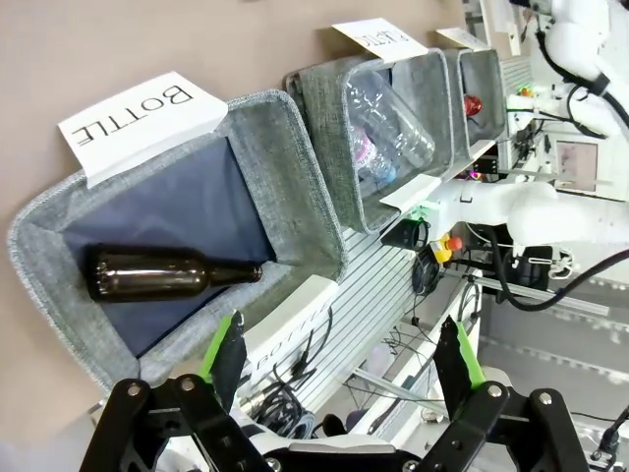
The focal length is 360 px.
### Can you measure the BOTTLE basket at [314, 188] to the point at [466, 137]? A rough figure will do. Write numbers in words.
Sixteen inches

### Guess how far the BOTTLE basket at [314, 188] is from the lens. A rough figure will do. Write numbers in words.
Fifteen inches

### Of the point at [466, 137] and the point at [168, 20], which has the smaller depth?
The point at [168, 20]

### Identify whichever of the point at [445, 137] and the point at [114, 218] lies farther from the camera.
The point at [445, 137]

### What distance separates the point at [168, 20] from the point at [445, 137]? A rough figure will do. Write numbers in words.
Nineteen inches

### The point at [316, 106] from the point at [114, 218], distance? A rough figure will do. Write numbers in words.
Ten inches

